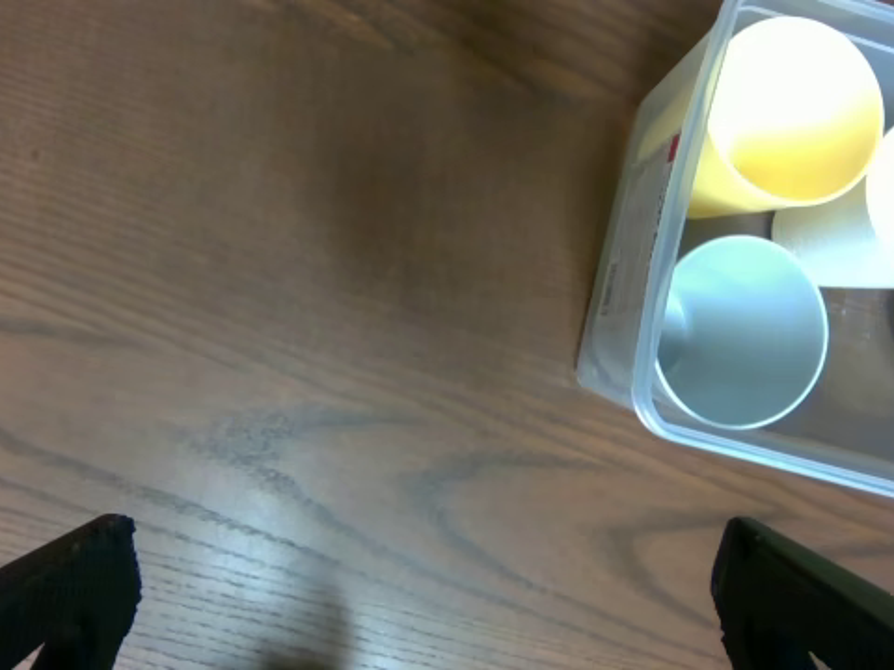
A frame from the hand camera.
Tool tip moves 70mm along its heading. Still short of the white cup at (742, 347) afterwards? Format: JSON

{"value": true}

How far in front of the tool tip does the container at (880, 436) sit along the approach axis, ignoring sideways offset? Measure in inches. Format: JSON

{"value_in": 8.2}

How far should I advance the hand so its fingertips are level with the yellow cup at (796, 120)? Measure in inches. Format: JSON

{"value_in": 8.2}

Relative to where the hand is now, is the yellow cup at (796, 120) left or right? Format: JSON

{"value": "right"}

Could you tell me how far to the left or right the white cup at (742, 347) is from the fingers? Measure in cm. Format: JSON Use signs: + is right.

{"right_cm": 15.0}

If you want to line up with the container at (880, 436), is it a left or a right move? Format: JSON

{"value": "right"}

